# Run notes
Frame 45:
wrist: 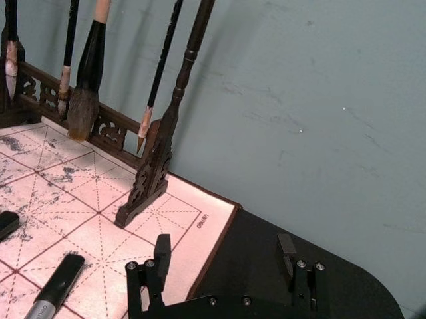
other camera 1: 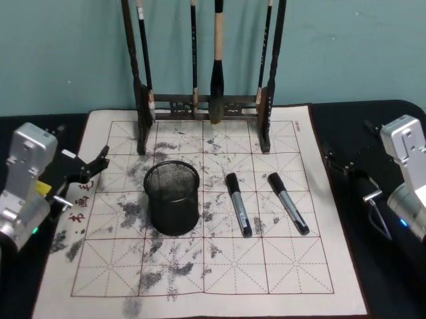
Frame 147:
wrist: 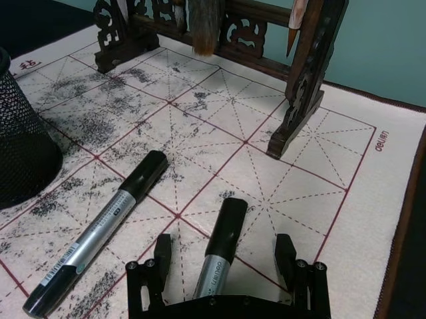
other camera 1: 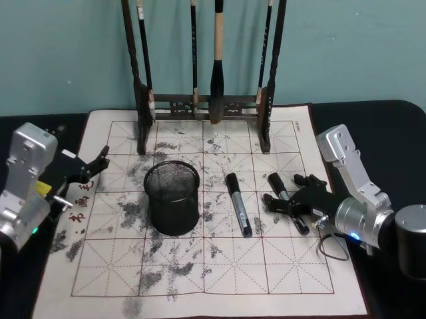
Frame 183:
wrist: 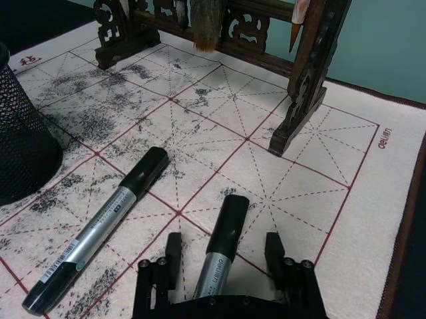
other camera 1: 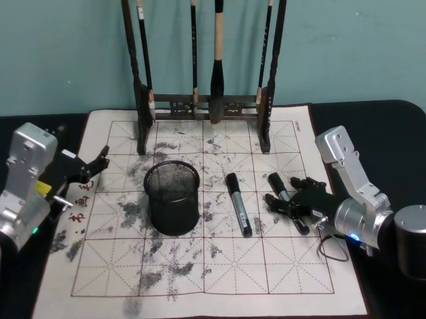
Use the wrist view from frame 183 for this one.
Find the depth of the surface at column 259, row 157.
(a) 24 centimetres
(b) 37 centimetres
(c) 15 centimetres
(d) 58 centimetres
(a)
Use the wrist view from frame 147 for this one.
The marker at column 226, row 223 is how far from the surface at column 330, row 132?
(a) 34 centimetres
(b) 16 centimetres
(b)
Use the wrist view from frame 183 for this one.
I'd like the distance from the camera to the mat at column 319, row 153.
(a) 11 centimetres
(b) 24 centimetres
(b)
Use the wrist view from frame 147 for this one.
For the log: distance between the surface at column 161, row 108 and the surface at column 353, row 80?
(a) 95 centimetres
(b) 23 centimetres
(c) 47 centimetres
(b)
